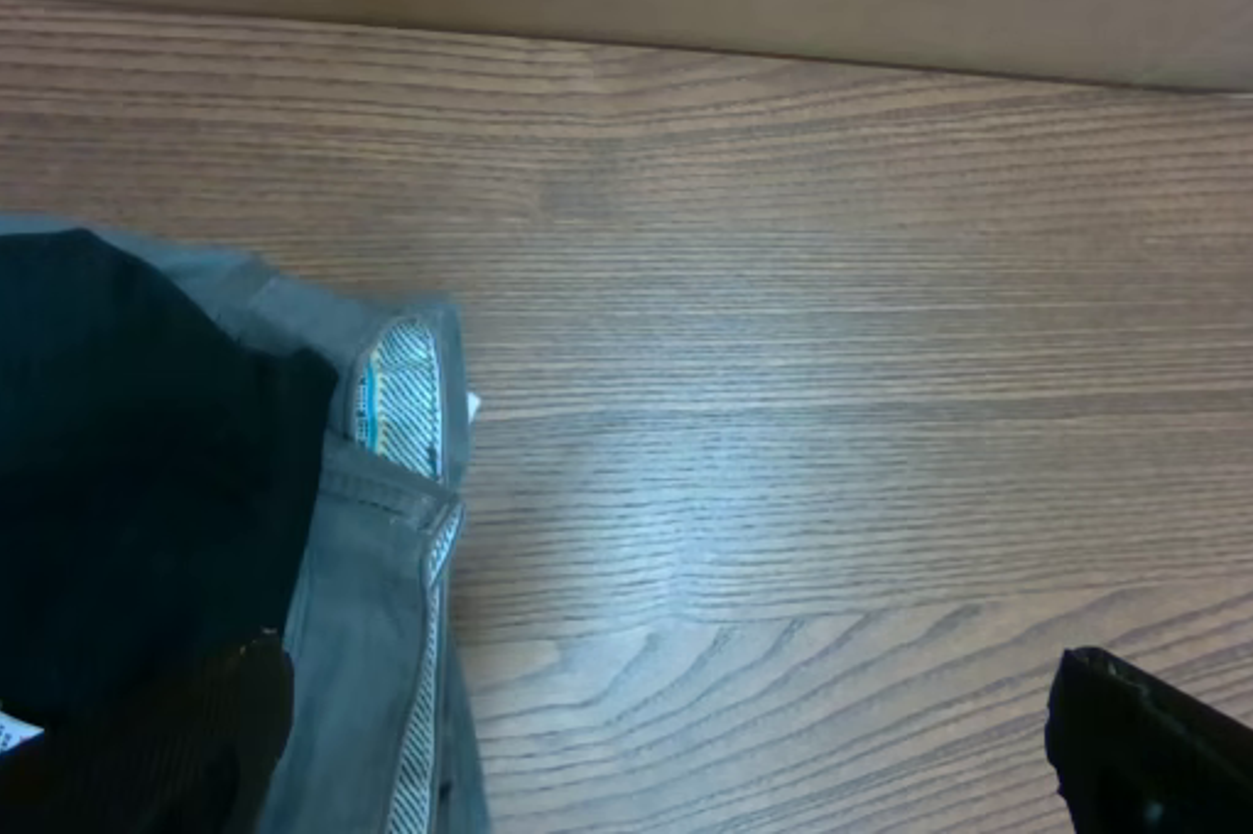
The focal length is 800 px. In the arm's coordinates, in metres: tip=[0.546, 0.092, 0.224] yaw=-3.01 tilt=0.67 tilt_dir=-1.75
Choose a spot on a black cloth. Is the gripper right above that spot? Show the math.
Black cloth: pixel (101, 437)
Going straight down, the gripper lands at: (534, 576)
Gap right in the image: about -0.105 m
Gap up in the image: about 0.036 m
Image right, in the arm's axes = (cos(yaw), sin(yaw)) = (cos(-3.01), sin(-3.01)) = (-0.991, -0.131)
Image up, in the arm's axes = (-sin(yaw), cos(yaw)) = (0.131, -0.991)
Move = gap right * image right + gap up * image up = -0.105 * (-0.991, -0.131) + 0.036 * (0.131, -0.991) = (0.109, -0.022) m
Goal = tip + move = (0.546, 0.092) + (0.109, -0.022) = (0.655, 0.070) m
Length of the move = sqrt(0.109^2 + (-0.022)^2) = 0.111 m
Lined up (within 0.02 m)? 0.111 >= 0.02, so no
